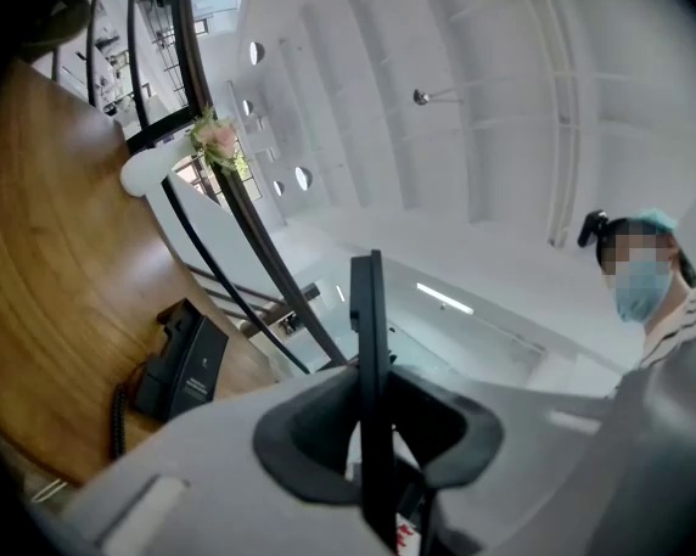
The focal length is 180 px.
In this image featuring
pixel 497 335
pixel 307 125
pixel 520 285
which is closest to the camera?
pixel 520 285

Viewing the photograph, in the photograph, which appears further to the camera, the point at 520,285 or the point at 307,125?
the point at 307,125

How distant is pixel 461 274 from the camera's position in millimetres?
1775

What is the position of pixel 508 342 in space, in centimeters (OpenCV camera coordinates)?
(292.5, 121.7, 257.8)

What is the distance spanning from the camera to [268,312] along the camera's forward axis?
2353mm

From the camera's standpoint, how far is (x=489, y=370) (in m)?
2.506

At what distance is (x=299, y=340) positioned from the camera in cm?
429.2

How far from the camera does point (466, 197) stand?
100.45 inches

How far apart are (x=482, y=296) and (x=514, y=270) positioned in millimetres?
558

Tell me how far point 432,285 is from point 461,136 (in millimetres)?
2286

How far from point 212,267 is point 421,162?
3.596m

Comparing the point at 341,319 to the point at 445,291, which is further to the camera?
the point at 341,319

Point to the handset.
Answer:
(195,363)

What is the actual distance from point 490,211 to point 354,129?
338.6 cm

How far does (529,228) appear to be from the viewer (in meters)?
1.827

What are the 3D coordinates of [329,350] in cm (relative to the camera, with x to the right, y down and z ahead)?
(-11.7, 43.6, 106.3)

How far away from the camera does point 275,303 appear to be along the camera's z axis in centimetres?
245.0

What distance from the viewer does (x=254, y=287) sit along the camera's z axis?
2.217 meters
